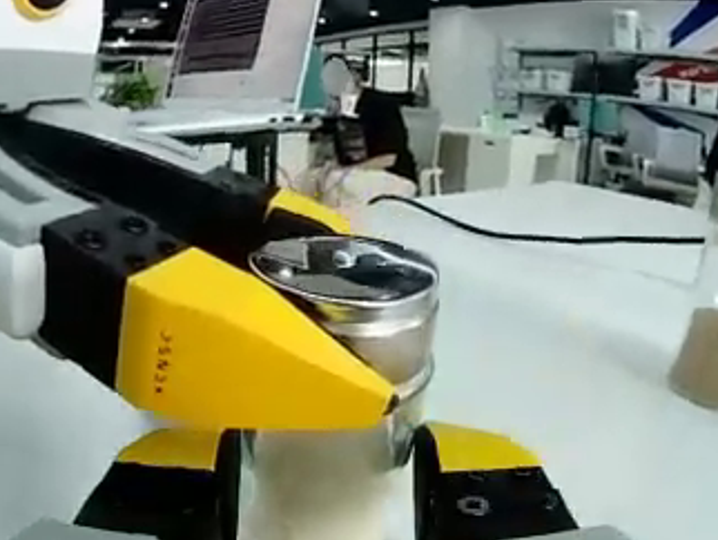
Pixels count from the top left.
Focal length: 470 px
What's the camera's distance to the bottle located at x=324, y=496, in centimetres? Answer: 10.4 cm
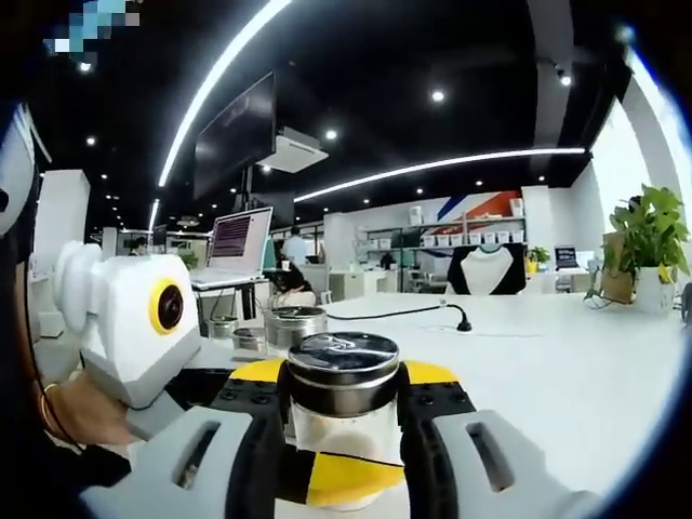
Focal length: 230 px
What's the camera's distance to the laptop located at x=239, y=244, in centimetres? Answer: 79.4 cm
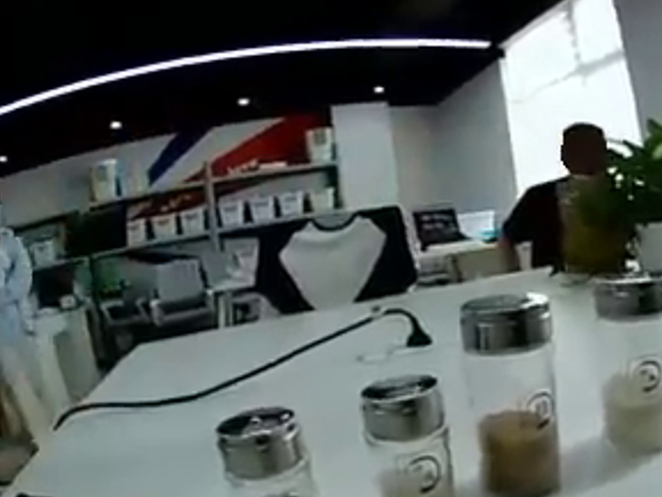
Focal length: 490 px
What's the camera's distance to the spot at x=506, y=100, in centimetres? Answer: 429.4 cm
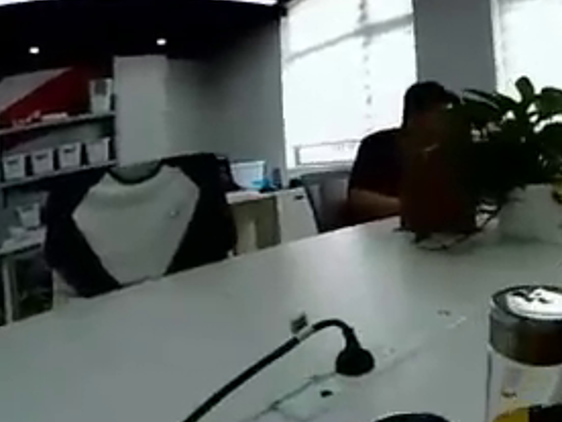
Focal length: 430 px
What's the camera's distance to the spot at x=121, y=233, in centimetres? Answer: 97.0 cm
